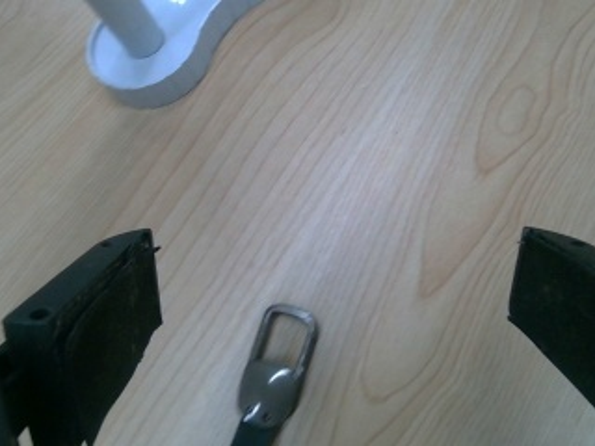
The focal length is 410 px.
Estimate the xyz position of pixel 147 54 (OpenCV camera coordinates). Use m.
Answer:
(-0.071, -0.080, 0.189)

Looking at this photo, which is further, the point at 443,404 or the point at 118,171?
the point at 118,171

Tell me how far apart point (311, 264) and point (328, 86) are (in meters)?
0.08

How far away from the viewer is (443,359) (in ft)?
0.47

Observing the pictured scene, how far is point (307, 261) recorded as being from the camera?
163mm

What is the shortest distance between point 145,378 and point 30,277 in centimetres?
7.4

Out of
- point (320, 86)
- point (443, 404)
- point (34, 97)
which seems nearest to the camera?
point (443, 404)

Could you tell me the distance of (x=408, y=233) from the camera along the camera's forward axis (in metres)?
0.16

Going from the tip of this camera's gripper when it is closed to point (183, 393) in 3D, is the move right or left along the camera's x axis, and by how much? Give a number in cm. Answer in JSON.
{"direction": "left", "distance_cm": 5.2}

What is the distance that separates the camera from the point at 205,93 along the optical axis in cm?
19.4

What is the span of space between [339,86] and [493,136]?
70 mm

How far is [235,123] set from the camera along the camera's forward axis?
0.613 feet

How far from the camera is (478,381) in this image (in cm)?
14.1

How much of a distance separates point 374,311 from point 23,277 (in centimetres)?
15.6

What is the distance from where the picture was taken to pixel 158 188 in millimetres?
183

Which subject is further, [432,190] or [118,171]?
[118,171]

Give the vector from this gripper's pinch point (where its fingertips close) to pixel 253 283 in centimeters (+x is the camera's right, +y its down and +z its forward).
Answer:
(-2.5, 1.7, 5.0)

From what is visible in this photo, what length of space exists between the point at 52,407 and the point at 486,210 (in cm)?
15.2

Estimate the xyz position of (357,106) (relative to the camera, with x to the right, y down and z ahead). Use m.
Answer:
(0.027, -0.052, 0.180)

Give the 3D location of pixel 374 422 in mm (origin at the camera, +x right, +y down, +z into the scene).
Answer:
(27, 70, 142)

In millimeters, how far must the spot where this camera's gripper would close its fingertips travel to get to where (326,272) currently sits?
48

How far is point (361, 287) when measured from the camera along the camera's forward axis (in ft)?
0.51

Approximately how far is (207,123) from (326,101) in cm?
5.6

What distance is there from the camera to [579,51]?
0.567ft

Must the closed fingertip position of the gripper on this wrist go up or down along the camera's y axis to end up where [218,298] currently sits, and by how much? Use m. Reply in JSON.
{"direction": "down", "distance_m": 0.023}

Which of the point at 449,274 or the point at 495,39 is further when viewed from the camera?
the point at 495,39

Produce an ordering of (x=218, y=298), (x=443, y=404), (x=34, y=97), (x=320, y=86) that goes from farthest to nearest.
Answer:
(x=34, y=97) > (x=320, y=86) > (x=218, y=298) > (x=443, y=404)
